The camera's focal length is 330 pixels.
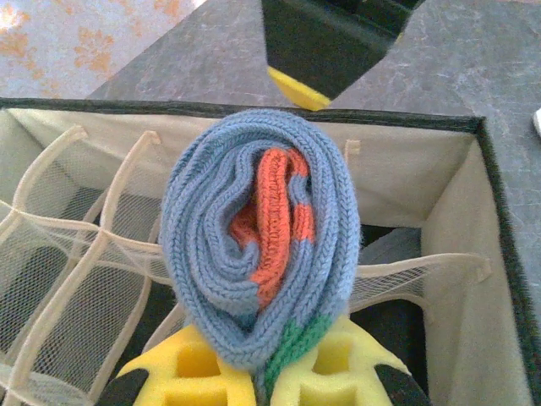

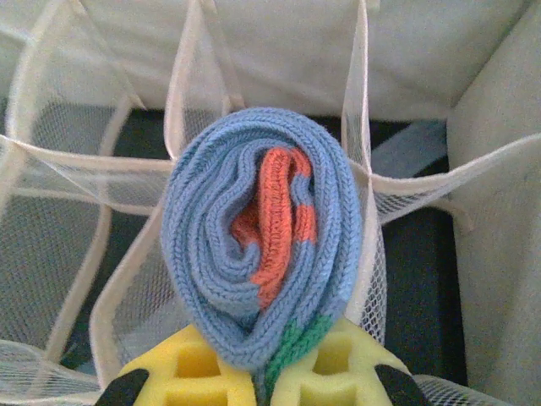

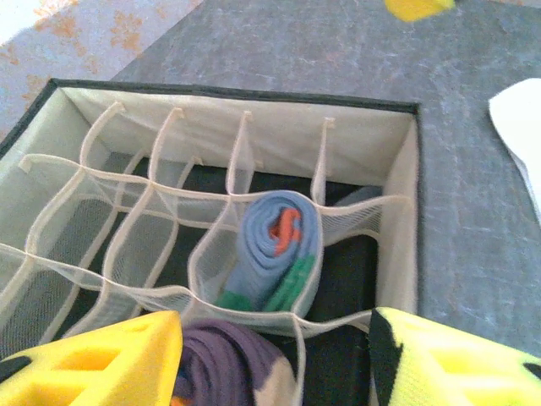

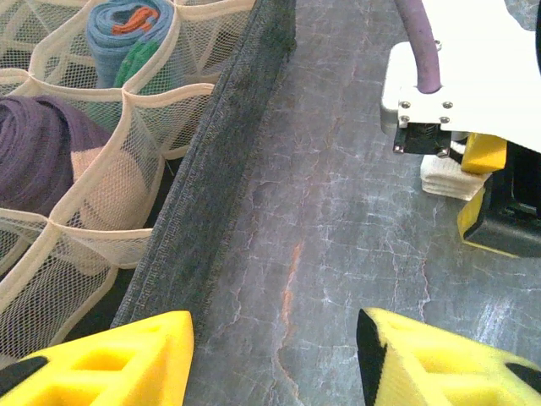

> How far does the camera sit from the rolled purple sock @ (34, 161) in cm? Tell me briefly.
16.9 centimeters.
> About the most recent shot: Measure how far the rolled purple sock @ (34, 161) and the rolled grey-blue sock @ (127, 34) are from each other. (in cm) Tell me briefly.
Approximately 9.0 centimeters.
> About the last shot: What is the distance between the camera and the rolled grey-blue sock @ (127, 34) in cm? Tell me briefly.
About 19.4 centimeters from the camera.
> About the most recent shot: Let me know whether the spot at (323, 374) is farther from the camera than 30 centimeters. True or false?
false
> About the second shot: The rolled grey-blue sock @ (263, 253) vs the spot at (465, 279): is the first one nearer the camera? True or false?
true
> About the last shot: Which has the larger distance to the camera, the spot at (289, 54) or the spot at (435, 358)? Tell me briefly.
the spot at (289, 54)
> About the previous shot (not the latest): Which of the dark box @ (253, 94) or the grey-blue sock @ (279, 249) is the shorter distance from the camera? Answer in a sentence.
The grey-blue sock is the nearer one.
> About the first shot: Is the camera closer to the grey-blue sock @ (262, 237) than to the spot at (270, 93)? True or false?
true
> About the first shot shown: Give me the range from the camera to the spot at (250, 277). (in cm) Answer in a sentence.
It's about 6.5 centimeters away.
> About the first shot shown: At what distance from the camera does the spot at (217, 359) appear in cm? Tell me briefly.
6.5 centimeters or so.
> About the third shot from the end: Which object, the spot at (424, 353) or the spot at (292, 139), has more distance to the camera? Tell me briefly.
Looks like the spot at (424, 353).
